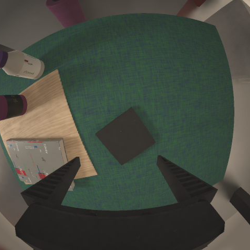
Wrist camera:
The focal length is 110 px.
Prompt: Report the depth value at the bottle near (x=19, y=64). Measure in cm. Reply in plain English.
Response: From the lens, the bottle near (x=19, y=64) is about 11.9 centimetres away.

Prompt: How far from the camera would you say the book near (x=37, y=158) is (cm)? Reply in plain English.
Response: The camera is separated from the book near (x=37, y=158) by 21.7 centimetres.

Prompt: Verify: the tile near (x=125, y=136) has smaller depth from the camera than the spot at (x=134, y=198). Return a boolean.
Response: true

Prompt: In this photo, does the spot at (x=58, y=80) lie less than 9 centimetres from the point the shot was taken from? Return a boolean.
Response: false

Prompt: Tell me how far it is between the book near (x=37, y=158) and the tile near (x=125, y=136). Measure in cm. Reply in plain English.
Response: Straight-line distance, the book near (x=37, y=158) to the tile near (x=125, y=136): 22.7 centimetres.

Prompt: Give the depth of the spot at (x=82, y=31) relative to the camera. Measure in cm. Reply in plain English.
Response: The camera sees the spot at (x=82, y=31) at a depth of 18.6 centimetres.

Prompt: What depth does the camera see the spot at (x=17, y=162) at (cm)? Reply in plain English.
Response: The spot at (x=17, y=162) lies at roughly 21.7 centimetres from the camera.

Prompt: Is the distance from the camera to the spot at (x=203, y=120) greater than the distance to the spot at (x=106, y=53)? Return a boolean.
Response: true

